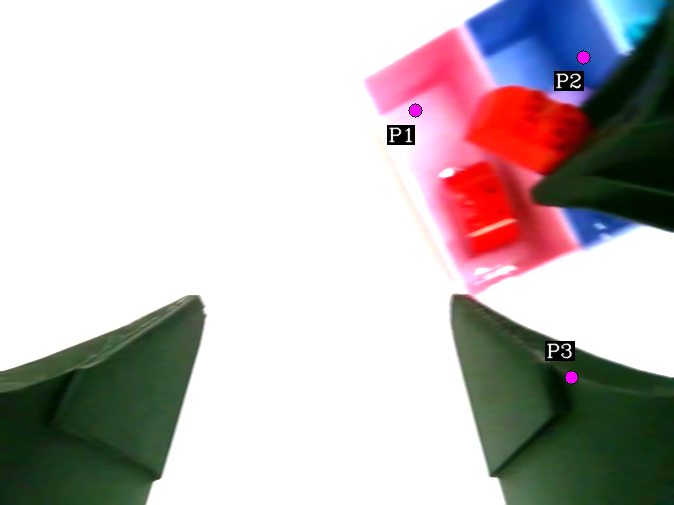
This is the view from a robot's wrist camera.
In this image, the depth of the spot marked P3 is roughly 7.3 cm.
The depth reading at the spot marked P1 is 33.4 cm.
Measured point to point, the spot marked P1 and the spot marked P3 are 29.7 cm apart.
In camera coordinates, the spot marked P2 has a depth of 27.7 cm.
